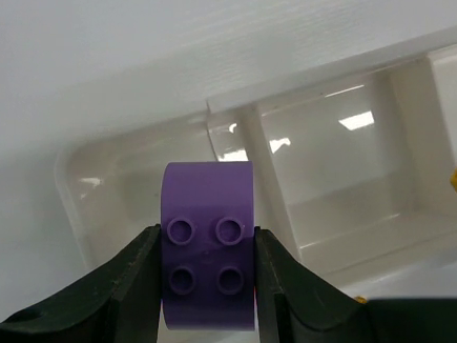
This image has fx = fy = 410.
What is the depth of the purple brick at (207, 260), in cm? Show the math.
True size ≈ 5.7 cm
Endpoints: (206, 163), (208, 329)
Size in pixels = sqrt((208 - 206)^2 + (329 - 163)^2) = 166 px
Distance = focal length * true size / size in pixels = 410 * 5.7 / 166 = 14.1 cm
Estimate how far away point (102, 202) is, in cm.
22.3
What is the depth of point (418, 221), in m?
0.224
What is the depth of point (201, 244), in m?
0.135
